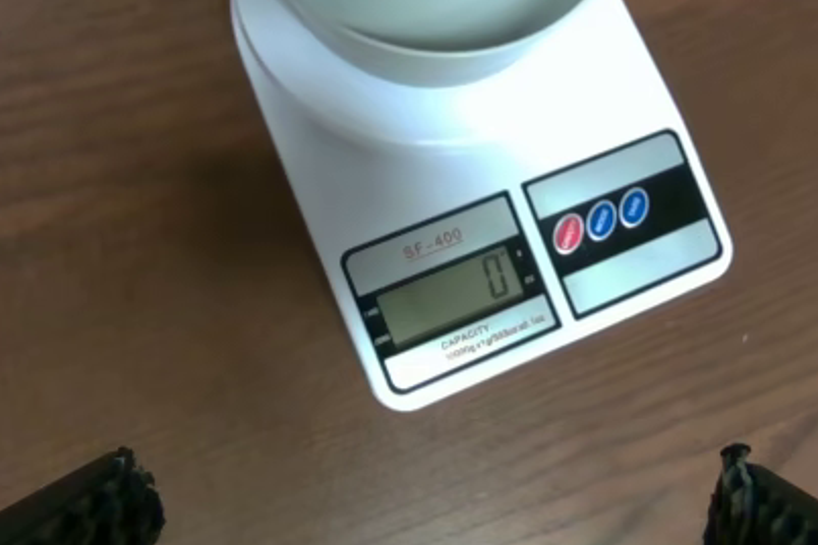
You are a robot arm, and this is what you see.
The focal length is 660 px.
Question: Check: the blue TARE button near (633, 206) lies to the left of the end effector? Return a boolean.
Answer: False

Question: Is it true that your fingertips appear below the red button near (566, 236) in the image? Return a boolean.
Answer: True.

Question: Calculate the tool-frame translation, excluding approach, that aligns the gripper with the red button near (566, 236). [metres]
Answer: The gripper should go 0.048 metres to the right and 0.028 metres down.

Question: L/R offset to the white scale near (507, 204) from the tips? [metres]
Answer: Probably 0.026 metres to the right.

